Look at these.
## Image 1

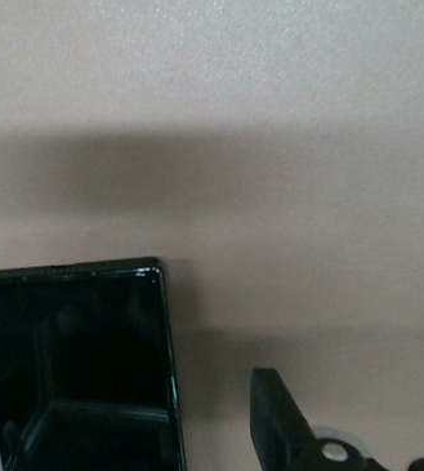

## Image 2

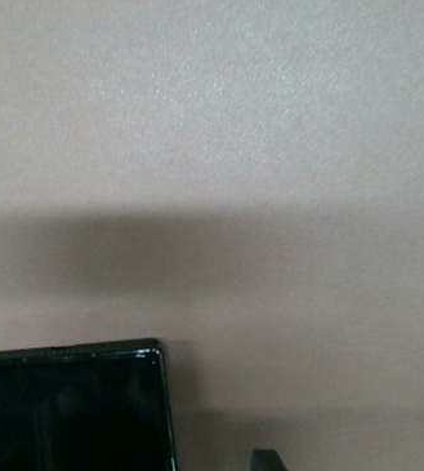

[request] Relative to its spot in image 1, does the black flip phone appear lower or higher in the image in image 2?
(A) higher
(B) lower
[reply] (B)
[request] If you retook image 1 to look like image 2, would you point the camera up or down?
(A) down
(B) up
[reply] (B)
